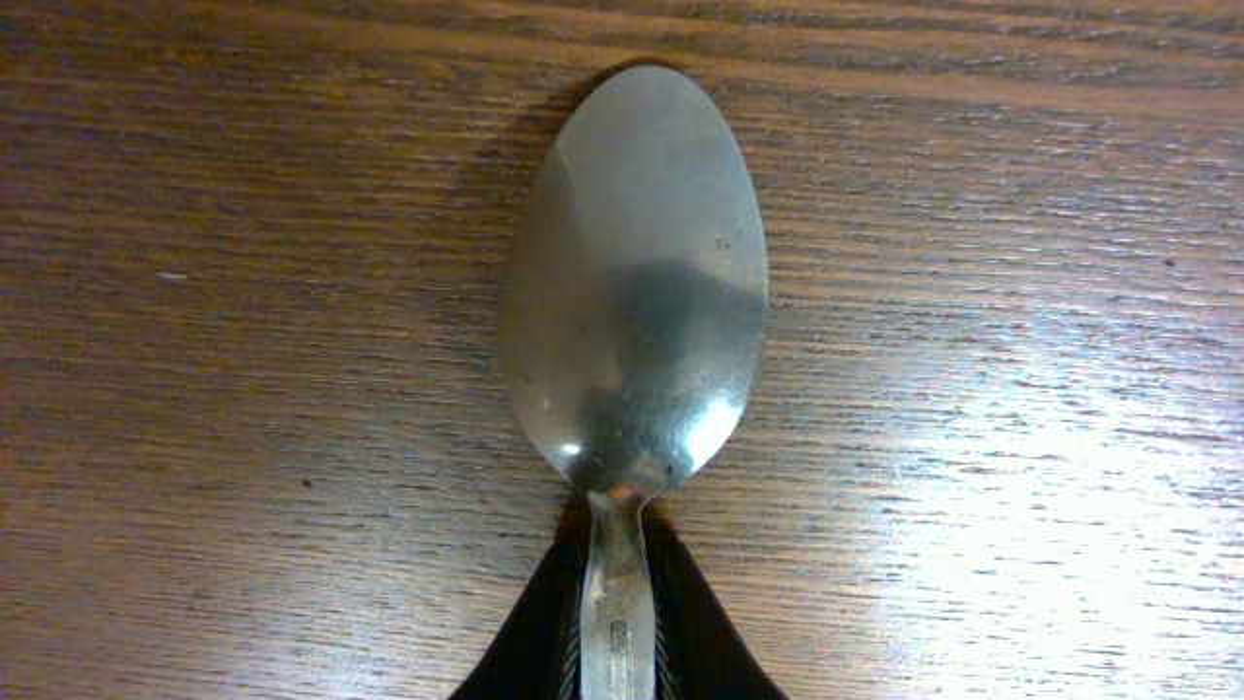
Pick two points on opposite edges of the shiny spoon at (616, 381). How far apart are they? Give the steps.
Physical size ≈ 3.1 cm
Opposite edges: (501, 360), (744, 405)
Size in pixels = √((744 − 501)² + (405 − 360)²) = 247 px
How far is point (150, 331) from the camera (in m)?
0.080
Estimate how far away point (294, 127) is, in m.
0.069
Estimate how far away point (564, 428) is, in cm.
7.8
